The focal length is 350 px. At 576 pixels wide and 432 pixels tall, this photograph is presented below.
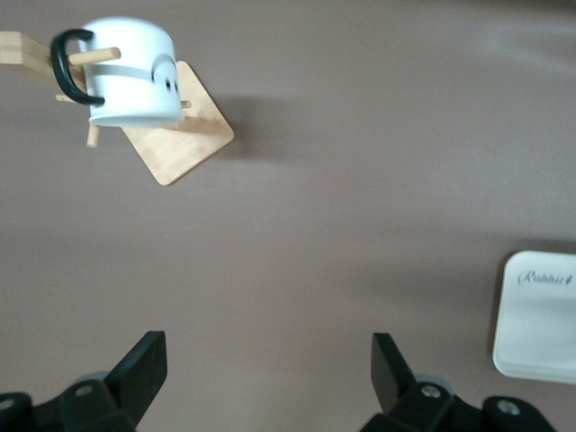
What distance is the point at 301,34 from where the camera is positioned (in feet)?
1.920

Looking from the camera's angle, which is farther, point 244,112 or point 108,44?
point 244,112

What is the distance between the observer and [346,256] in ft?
2.011

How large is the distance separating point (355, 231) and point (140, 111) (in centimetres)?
39.7

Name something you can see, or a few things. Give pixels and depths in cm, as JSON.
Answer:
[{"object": "cup", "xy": [131, 77], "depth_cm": 31.9}]

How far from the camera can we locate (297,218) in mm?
613

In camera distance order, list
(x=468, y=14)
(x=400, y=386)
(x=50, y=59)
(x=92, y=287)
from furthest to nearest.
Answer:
(x=92, y=287) → (x=468, y=14) → (x=50, y=59) → (x=400, y=386)

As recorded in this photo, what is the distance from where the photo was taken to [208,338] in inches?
25.34

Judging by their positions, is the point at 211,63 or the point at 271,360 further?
the point at 271,360

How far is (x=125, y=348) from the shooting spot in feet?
2.154

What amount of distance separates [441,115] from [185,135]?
1.432 feet

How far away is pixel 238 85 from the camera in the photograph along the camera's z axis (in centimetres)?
59.9

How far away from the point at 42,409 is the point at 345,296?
0.549m

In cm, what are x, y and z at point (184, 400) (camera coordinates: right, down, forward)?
(-20.3, 34.2, 65.8)

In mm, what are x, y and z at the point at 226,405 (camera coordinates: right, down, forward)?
(-122, 350, 653)

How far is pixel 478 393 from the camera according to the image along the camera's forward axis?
0.618 m

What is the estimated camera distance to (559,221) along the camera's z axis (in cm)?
58.3

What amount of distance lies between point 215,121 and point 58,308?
0.463 meters
